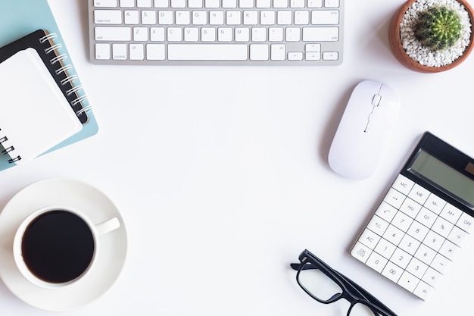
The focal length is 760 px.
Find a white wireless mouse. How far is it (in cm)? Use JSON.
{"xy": [363, 129], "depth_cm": 84.2}
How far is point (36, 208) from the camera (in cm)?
83.9
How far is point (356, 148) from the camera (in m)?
0.844
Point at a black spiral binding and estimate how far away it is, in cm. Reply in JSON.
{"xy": [66, 76], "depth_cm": 84.3}
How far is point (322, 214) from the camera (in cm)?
86.9
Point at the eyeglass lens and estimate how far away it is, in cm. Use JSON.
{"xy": [318, 283], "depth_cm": 87.3}
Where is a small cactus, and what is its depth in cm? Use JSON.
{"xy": [438, 28], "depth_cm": 79.1}
